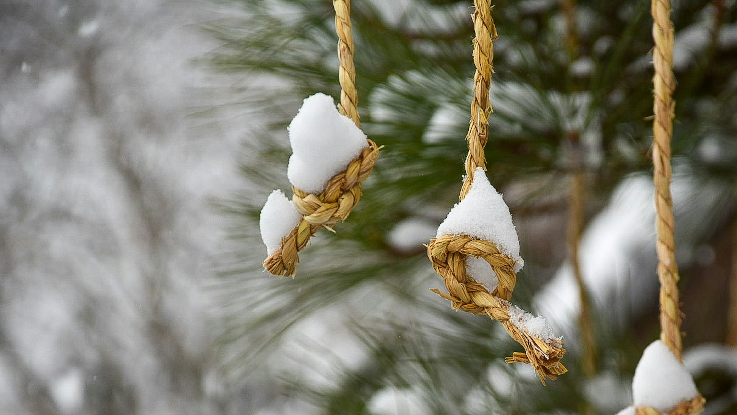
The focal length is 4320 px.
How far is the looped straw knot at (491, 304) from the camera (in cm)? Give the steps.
Edges: (431, 240), (566, 371)
Physical span ≈ 7.3 cm
Span in pixels = √((566 - 431)² + (371 - 240)²) = 188 px
Distance from the camera = focal length × physical span / span in pixels = 4320 × 7.3 / 188 = 167.7 cm
